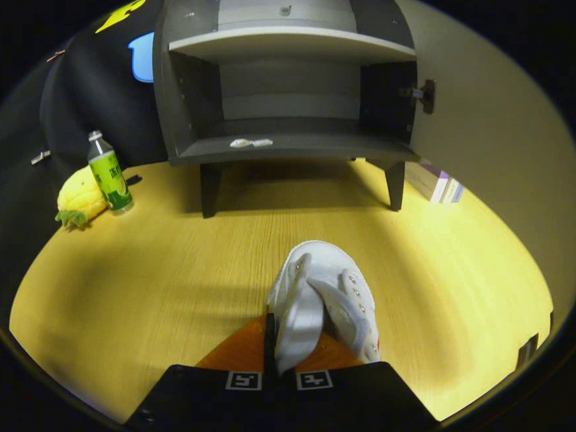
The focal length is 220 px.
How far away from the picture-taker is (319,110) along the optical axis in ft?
1.501

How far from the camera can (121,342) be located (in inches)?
5.49

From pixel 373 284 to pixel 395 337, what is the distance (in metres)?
0.075

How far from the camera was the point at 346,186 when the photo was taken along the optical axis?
15.40 inches

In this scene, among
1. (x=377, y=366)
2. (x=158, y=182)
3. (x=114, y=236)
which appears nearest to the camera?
(x=377, y=366)

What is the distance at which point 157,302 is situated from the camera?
192mm

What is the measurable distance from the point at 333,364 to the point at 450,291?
219 millimetres

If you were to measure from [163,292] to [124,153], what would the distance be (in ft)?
1.968

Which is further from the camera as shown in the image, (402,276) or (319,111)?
(319,111)

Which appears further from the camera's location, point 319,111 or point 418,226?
point 319,111

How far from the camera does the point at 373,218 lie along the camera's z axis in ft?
1.017

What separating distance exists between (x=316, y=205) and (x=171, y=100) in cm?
27.6

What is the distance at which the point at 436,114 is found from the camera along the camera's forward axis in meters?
0.183

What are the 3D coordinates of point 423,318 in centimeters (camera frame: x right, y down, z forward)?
(14.8, 12.2, 17.1)

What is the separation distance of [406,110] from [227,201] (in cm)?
34.1

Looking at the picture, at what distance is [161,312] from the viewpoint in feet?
0.598

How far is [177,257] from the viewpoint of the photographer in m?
0.250

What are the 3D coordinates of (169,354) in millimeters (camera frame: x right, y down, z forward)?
(-114, 153, 142)

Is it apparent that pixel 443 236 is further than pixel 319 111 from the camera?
No

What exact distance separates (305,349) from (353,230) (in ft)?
0.736

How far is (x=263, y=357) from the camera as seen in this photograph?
82 mm

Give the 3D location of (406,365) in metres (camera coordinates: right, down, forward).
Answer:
(0.116, 0.159, 0.130)

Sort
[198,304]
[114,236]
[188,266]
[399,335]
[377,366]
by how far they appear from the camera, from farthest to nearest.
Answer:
1. [114,236]
2. [188,266]
3. [198,304]
4. [399,335]
5. [377,366]
